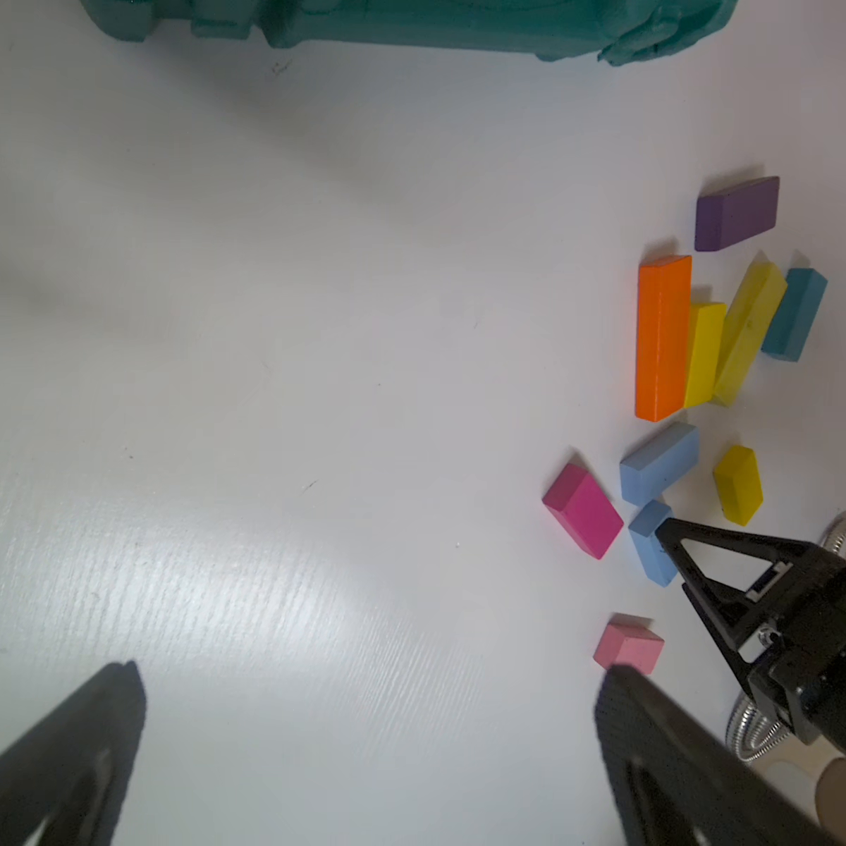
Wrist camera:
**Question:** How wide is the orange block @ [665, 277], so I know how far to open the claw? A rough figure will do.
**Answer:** 0.03 m

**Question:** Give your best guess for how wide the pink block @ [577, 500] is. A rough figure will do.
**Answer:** 0.03 m

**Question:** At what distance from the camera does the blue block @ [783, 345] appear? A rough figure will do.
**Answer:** 0.35 m

